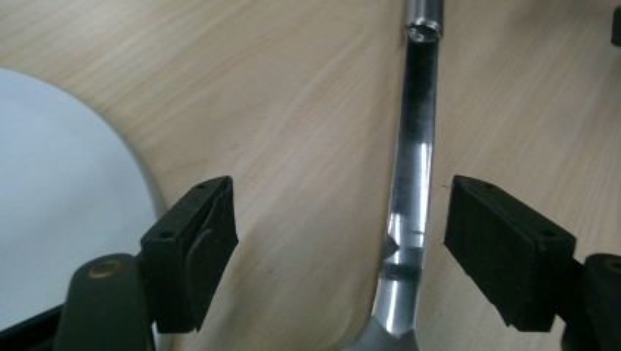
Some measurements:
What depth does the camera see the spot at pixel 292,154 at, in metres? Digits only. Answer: 0.147
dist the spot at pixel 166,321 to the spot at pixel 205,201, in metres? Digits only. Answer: 0.029
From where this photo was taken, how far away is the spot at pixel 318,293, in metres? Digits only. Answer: 0.126
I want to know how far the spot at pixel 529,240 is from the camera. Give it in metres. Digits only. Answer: 0.066
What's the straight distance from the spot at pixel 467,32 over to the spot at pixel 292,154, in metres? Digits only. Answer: 0.129
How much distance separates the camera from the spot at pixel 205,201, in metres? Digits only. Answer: 0.081
